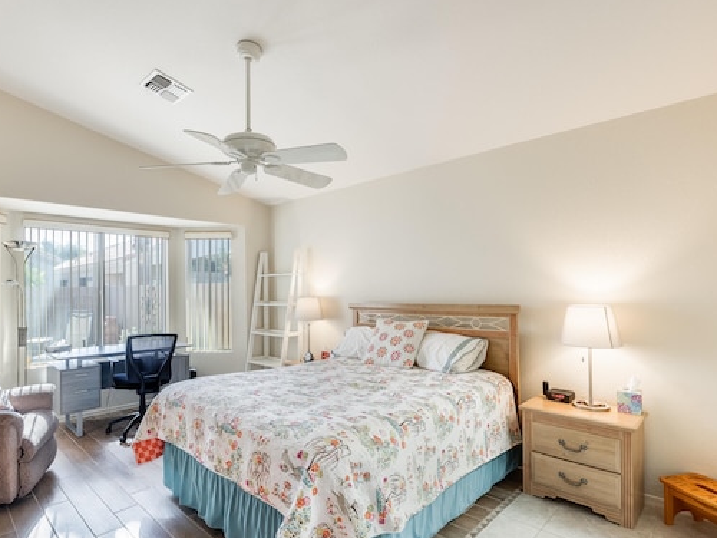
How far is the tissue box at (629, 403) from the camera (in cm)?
250.8
